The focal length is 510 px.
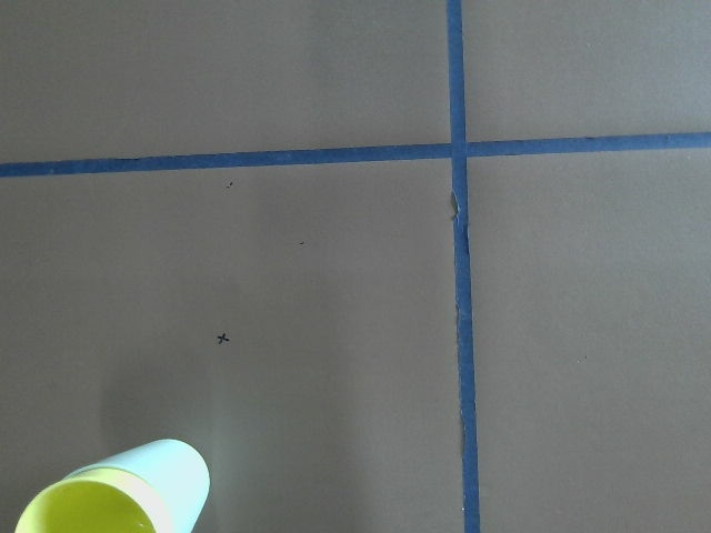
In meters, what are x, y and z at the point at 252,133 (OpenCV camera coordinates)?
(-0.072, -0.091, 0.356)

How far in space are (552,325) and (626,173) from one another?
113 millimetres

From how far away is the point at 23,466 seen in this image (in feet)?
1.16

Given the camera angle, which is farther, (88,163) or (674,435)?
(88,163)

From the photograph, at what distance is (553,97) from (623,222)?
96 millimetres

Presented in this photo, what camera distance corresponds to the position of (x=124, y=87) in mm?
361

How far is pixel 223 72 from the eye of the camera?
1.176 feet

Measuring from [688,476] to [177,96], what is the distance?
0.43m

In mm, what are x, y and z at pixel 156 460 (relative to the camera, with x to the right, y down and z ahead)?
(-115, 112, 295)

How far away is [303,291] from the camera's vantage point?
13.79 inches

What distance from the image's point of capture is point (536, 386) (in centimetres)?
34.1

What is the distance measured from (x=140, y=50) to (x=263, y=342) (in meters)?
0.22

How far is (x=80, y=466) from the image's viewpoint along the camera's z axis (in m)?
0.35

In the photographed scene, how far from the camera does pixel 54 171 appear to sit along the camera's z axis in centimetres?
36.1

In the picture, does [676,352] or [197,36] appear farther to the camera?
[197,36]

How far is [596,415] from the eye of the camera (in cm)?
33.8

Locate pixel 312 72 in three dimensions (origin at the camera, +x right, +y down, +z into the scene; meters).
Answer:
(-0.031, -0.133, 0.356)

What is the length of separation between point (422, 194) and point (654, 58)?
0.18m

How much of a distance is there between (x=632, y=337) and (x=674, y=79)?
17.6 cm

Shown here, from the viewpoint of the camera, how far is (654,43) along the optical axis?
345mm
